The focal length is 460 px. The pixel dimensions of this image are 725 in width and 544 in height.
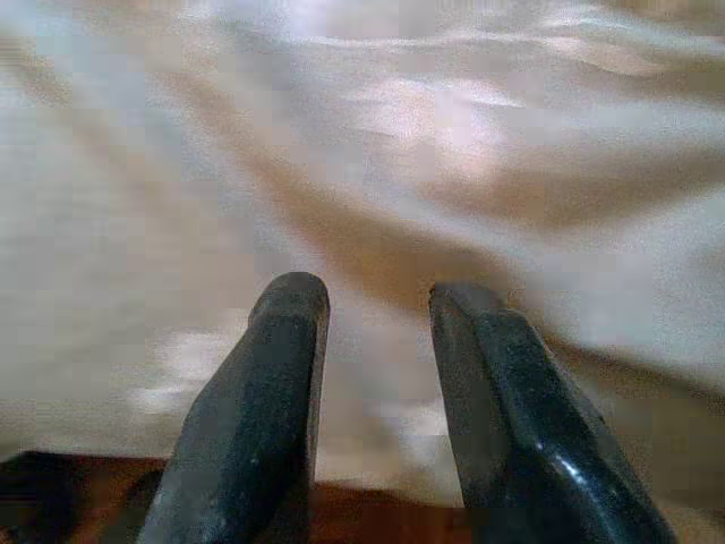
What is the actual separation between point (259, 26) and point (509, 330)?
10.5cm

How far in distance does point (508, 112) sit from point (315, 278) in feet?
0.242

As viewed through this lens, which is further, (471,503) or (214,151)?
(214,151)

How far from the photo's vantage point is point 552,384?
0.201ft

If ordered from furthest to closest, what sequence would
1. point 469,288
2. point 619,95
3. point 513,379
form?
point 619,95 > point 469,288 > point 513,379

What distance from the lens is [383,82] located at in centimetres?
12.6

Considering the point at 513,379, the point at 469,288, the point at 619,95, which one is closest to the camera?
the point at 513,379

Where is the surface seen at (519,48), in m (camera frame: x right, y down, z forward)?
(0.045, -0.063, 0.125)

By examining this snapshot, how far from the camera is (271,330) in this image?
0.230ft

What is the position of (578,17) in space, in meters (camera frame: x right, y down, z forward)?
(0.060, -0.070, 0.122)

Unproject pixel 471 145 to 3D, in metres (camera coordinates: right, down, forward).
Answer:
(0.032, -0.035, 0.125)

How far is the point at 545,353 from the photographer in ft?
0.220

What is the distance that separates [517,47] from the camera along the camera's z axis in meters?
0.125

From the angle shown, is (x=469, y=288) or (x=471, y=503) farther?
(x=469, y=288)

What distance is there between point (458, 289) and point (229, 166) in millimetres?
71

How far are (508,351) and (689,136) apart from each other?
0.099 m

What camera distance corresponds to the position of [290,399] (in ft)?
0.195

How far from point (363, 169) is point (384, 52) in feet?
0.112

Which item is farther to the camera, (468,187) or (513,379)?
(468,187)

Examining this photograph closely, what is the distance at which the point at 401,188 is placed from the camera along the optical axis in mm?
124

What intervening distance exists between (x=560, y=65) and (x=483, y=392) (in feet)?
0.336

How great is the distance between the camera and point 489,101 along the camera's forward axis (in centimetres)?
12.8

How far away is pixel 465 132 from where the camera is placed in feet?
0.415
